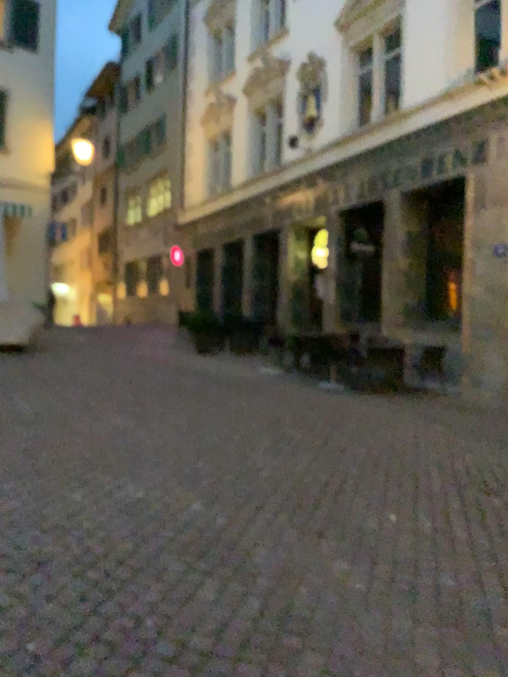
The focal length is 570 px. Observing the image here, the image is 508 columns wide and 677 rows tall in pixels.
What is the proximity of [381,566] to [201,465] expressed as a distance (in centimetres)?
174

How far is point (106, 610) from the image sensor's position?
2348 millimetres

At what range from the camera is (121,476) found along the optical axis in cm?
393

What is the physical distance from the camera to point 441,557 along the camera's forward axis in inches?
122

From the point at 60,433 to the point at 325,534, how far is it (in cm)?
250

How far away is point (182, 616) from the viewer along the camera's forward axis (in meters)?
2.36

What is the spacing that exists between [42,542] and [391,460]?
306cm

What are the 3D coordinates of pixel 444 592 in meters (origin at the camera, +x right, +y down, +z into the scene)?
(0.92, 1.25, 2.74)

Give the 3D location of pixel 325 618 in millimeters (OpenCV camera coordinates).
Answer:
(308, 1223, 2432)

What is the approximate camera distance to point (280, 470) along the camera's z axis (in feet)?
14.4

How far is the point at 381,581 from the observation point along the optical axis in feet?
9.15

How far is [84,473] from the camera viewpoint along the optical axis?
3.90m

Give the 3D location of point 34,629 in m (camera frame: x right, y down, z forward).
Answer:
(-0.83, 1.14, 2.18)

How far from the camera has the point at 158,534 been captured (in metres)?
3.10

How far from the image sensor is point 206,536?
313 centimetres
